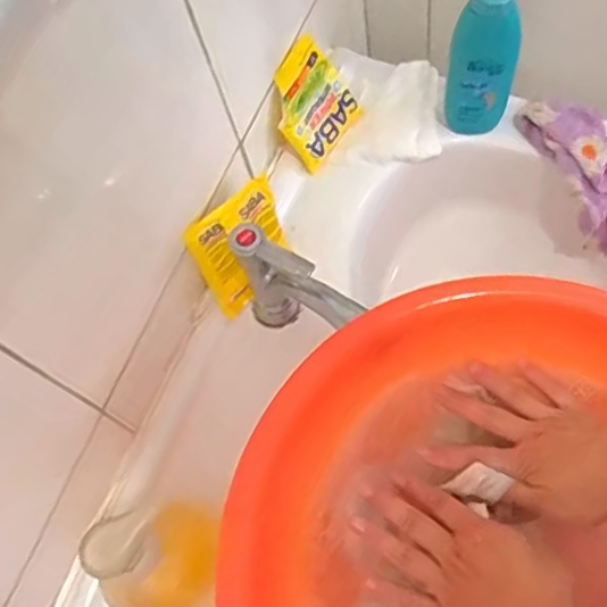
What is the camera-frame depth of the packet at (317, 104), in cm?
64.3
